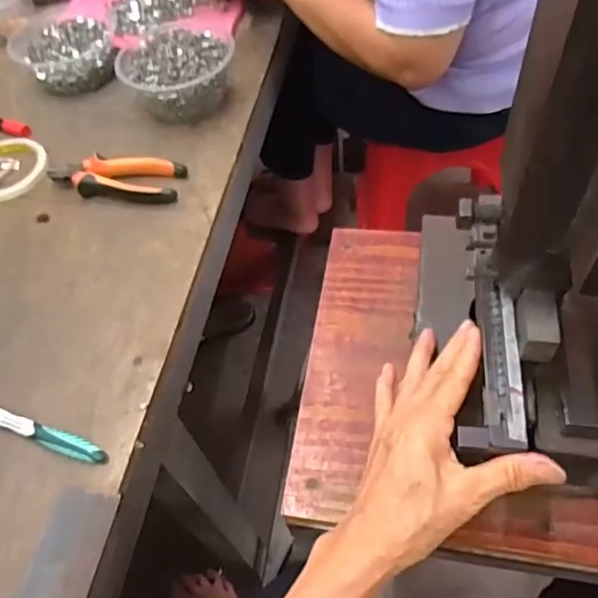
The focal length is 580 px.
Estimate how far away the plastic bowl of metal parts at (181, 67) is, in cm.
68.4
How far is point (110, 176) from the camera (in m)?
0.616
